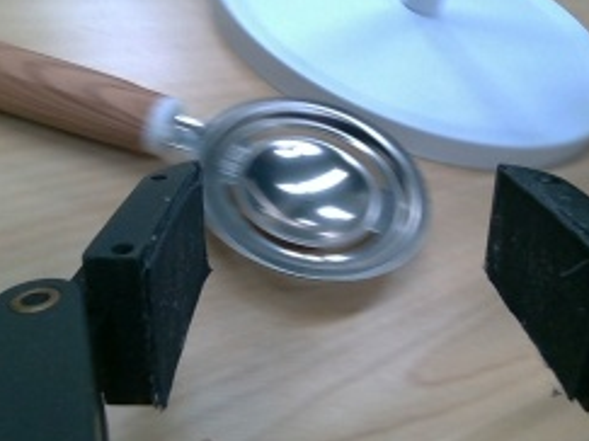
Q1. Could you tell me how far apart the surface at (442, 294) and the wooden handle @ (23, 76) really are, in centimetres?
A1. About 14.0 centimetres, straight-line.

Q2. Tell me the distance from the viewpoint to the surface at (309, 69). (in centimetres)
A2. About 19.9 centimetres from the camera.

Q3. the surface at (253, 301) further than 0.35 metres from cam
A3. No

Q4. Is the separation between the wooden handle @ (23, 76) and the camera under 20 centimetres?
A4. Yes

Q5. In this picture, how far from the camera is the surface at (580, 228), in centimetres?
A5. Its depth is about 7.8 centimetres.

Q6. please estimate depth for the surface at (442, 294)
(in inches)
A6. Around 6.3 inches.

